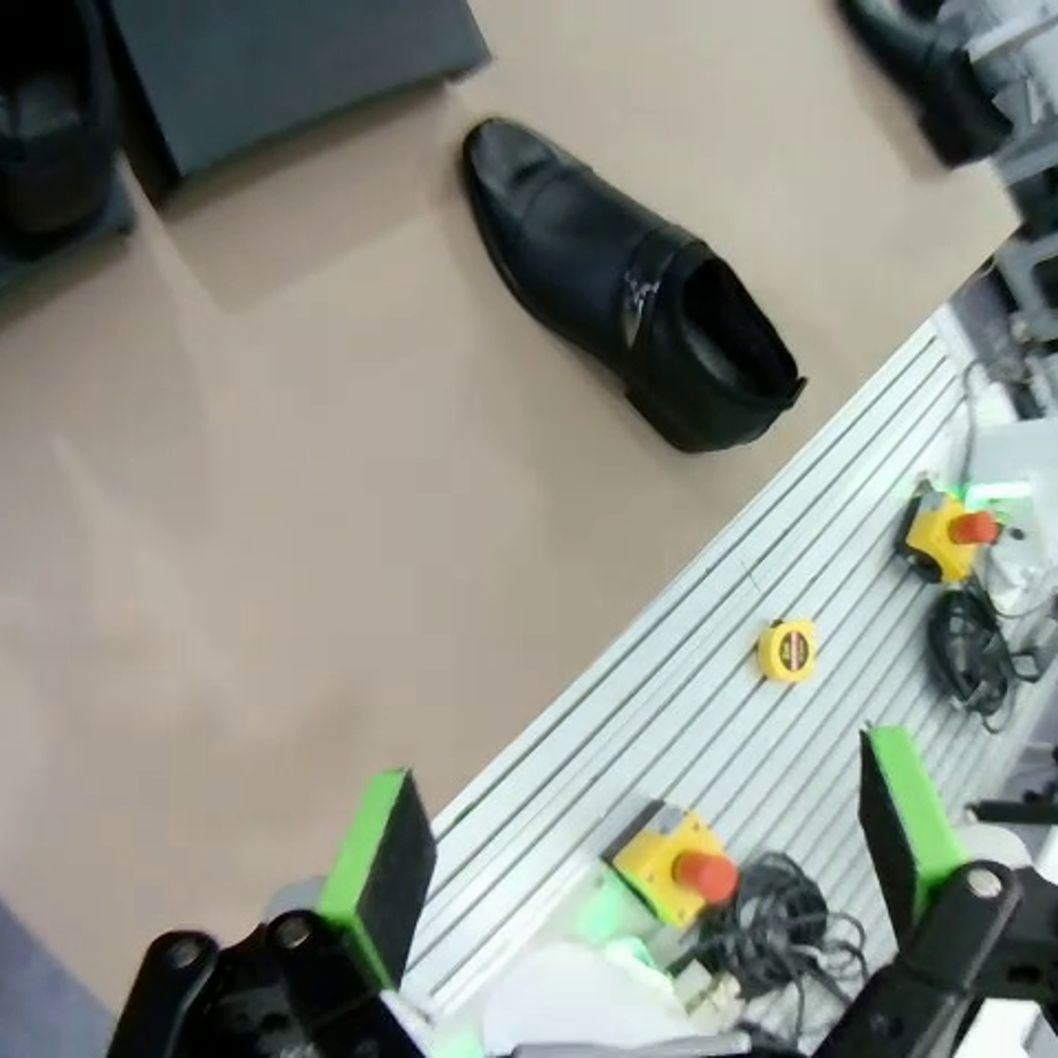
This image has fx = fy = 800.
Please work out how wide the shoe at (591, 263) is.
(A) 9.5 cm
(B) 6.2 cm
A
